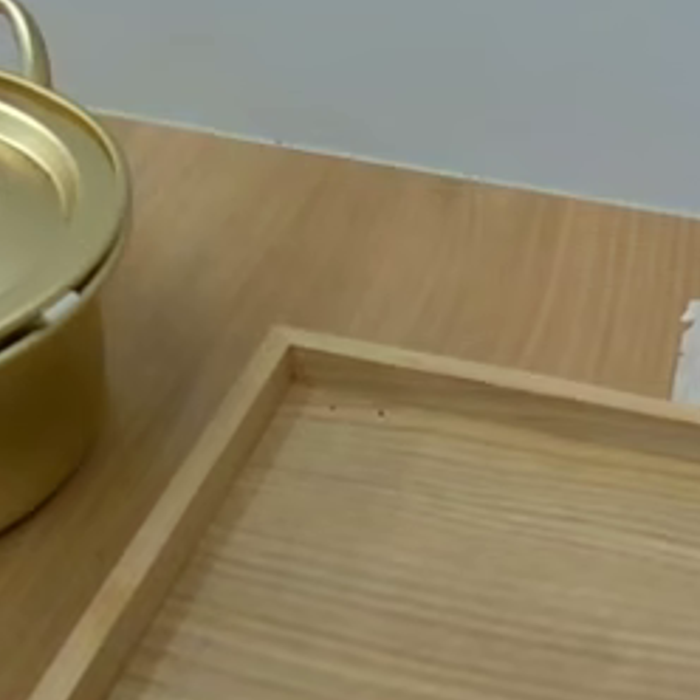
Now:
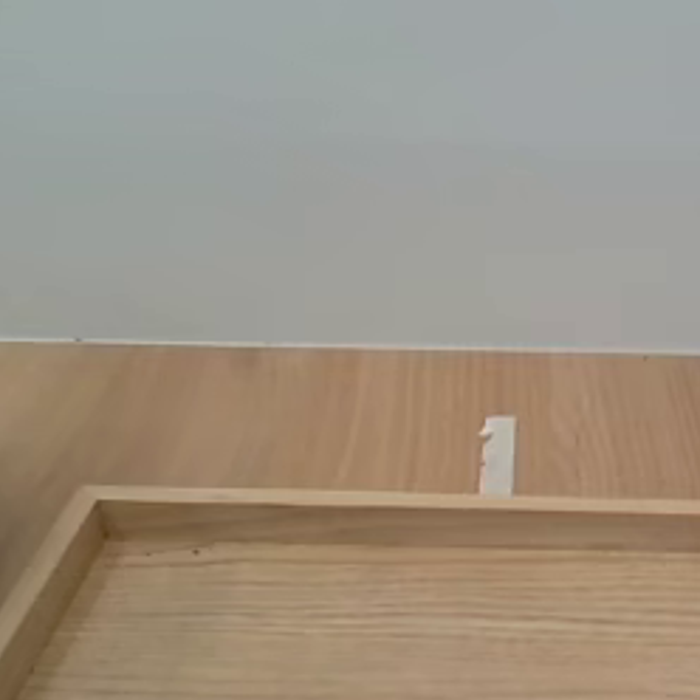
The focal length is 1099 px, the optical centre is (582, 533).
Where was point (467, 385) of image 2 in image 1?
[672, 258]
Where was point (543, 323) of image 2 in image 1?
out of view
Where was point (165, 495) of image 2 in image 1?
[358, 349]
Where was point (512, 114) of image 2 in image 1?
out of view
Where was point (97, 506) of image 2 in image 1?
[288, 352]
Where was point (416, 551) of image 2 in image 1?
[604, 451]
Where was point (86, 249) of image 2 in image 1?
[299, 48]
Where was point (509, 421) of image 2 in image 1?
out of view
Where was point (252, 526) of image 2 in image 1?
[442, 396]
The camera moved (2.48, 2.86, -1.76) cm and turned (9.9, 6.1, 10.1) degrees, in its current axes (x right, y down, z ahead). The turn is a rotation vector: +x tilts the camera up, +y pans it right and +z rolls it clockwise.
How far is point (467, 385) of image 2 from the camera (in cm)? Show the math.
In image 1: (672, 258)
Lens distortion: small
With the camera's turn undone = (672, 258) rotated by (-9.9, -6.1, -10.1) degrees = (523, 452)
Disparity in y = 452 − 385 = 67 px
Pixels from centre = 452 − 533 = -81 px
Depth = (focal length × move down − pixels from centre × move ahead) ÷ disparity = (1099 × 2.86 − (-81) × (-1.76)) ÷ 67 = (3143.14 − 142.56) ÷ 67 = 3000.58 ÷ 67 = 44.8 cm
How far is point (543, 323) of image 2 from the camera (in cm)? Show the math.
In image 1: out of view, so can't triangulate
Estimated depth ≈ 47.8 cm
